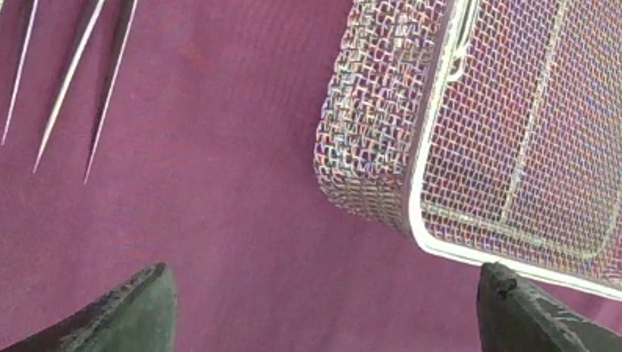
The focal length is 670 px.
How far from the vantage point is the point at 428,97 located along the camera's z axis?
245 mm

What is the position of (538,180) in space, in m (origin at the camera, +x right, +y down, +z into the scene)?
(0.146, 0.003, 0.429)

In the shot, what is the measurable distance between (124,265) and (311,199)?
91 millimetres

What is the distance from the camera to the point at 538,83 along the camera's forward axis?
1.339ft

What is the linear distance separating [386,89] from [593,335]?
6.97 inches

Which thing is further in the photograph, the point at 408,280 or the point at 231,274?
the point at 408,280

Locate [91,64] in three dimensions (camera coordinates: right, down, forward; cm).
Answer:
(-7.3, -3.7, 22.8)

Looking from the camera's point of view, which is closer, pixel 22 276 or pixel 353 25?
pixel 22 276

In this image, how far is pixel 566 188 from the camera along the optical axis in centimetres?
45.5

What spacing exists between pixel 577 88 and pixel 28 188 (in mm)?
352

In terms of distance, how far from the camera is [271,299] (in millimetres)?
298

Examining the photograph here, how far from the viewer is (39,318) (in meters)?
0.23

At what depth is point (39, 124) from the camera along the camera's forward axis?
0.722 ft

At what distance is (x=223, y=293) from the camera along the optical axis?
28.1 cm

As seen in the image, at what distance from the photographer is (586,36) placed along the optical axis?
437 millimetres

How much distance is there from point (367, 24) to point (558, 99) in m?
0.20

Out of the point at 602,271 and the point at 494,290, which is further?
the point at 602,271

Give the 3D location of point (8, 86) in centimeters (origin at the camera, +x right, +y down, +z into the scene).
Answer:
(-9.4, -2.8, 21.2)

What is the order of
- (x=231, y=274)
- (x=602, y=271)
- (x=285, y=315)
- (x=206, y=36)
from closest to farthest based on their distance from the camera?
1. (x=206, y=36)
2. (x=231, y=274)
3. (x=285, y=315)
4. (x=602, y=271)

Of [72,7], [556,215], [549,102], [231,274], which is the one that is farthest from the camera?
[556,215]

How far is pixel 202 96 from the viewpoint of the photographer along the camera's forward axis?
10.20 inches

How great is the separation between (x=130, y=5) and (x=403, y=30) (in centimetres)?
10.2

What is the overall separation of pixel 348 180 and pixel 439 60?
0.201 ft
